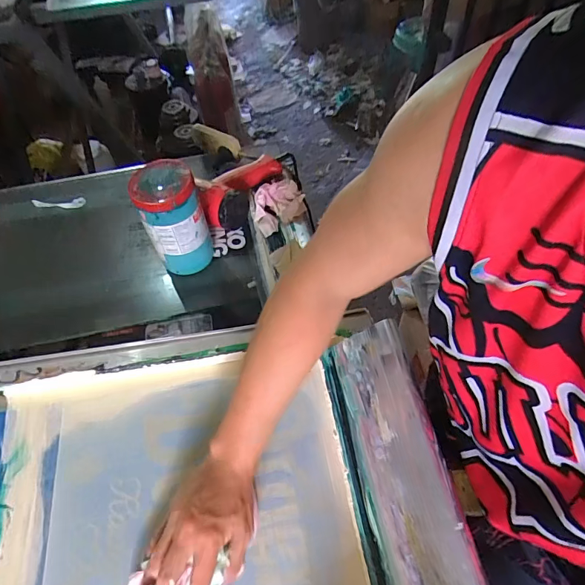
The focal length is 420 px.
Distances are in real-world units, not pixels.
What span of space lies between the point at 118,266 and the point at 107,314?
0.09 metres

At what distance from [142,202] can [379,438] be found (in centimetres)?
44.5

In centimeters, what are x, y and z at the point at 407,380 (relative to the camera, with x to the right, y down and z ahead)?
(13.9, 10.6, 50.1)

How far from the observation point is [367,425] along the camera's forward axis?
50.9cm

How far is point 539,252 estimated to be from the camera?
0.23 meters

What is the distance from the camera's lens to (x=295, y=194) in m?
0.76

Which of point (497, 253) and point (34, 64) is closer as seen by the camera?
point (497, 253)

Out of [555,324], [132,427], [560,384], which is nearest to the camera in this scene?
[555,324]

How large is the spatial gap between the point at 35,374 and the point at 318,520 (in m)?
0.41

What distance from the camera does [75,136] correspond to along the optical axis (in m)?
2.41

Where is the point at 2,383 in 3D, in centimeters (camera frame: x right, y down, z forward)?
(-38.1, 12.0, 54.9)

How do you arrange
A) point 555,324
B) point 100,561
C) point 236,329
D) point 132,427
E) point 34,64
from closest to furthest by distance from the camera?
point 555,324, point 100,561, point 132,427, point 236,329, point 34,64

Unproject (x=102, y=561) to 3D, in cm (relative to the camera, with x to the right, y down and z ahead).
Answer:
(-20.8, 29.4, 45.6)

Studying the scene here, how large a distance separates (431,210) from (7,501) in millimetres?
567

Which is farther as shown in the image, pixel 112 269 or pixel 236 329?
pixel 112 269

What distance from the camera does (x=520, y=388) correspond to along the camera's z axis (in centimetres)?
30.3

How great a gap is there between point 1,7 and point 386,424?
194.6 centimetres

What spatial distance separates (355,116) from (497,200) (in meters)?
2.74

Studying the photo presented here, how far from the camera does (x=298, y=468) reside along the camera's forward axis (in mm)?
520

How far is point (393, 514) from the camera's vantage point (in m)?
0.45

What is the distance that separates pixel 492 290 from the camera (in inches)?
10.49

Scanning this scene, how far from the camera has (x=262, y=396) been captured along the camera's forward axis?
449 mm

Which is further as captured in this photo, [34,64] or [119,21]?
[119,21]
